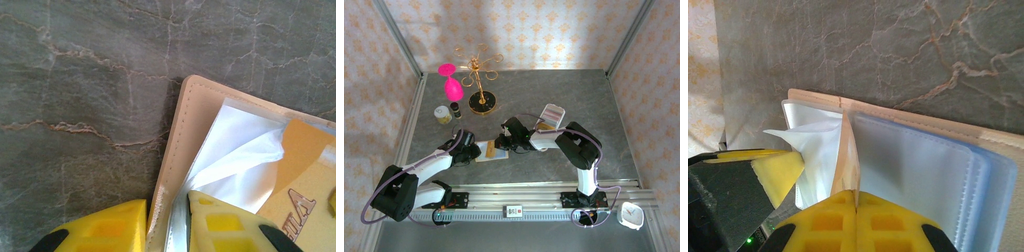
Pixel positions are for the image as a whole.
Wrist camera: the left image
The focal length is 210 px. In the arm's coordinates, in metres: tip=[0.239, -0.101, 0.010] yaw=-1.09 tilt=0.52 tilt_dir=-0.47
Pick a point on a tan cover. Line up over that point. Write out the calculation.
Tan cover: pixel (184, 131)
Where the gripper would land: (167, 202)
Error right in the image ≈ 0.009 m
Error up in the image ≈ 0.032 m
Image right, in the arm's axes = (cos(yaw), sin(yaw)) = (cos(-1.09), sin(-1.09)) = (0.462, -0.887)
Image up, in the arm's axes = (-sin(yaw), cos(yaw)) = (0.887, 0.462)
Move = error right × image right + error up × image up = 0.009 × (0.462, -0.887) + 0.032 × (0.887, 0.462) = (0.033, 0.007) m
New position = tip + move = (0.239, -0.101) + (0.033, 0.007) = (0.272, -0.094) m
Length of the move = √(0.033² + 0.007²) = 0.034 m
Lined up to begin with (within 0.02 m)? 0.034 ≥ 0.02, so no
